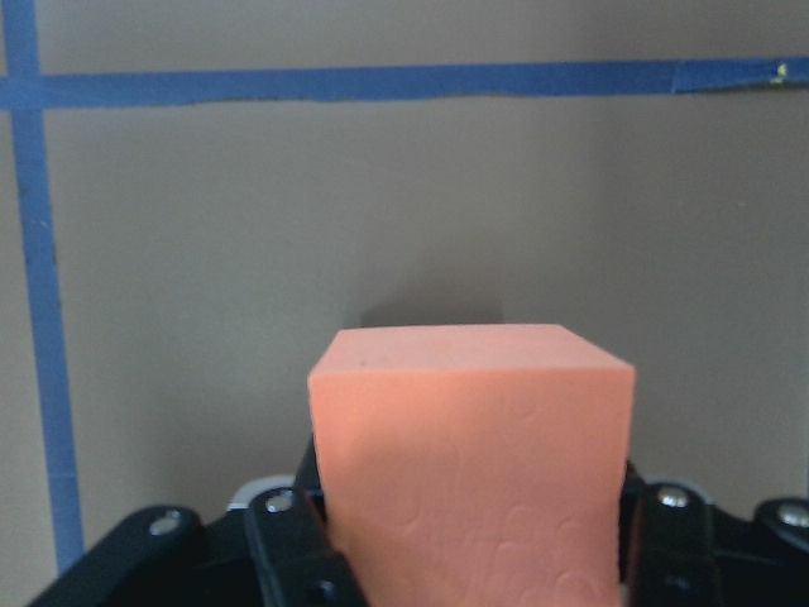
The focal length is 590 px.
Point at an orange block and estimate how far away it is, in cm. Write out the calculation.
Position in the image: (470, 441)
Endpoints: (319, 465), (623, 465)
Apparent span = 623 - 319 = 304 px
Physical span: about 5.8 cm
Distance = focal length * physical span / apparent span = 590 * 5.8 / 304 = 11.3 cm
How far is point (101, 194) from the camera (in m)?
0.18
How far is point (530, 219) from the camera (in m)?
0.18
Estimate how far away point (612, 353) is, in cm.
18.2
